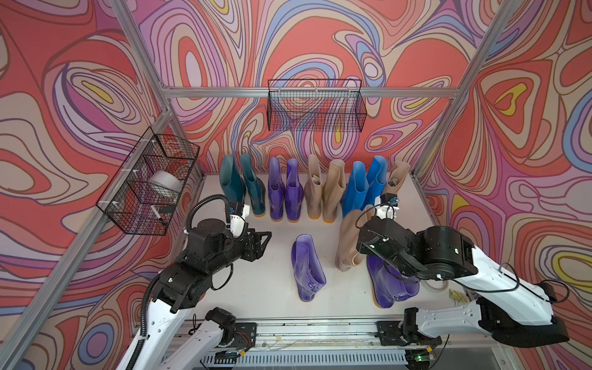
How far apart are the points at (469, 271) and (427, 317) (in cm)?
34.8
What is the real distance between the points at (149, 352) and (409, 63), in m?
1.103
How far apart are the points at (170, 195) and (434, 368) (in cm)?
98.9
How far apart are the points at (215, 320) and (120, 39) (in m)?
0.921
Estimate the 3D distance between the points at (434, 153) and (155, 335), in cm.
125.1
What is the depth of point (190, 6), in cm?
72.5
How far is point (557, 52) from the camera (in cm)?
58.1
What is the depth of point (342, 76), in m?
0.895
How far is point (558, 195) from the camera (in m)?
0.571
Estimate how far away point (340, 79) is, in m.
0.900
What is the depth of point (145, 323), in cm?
40.4
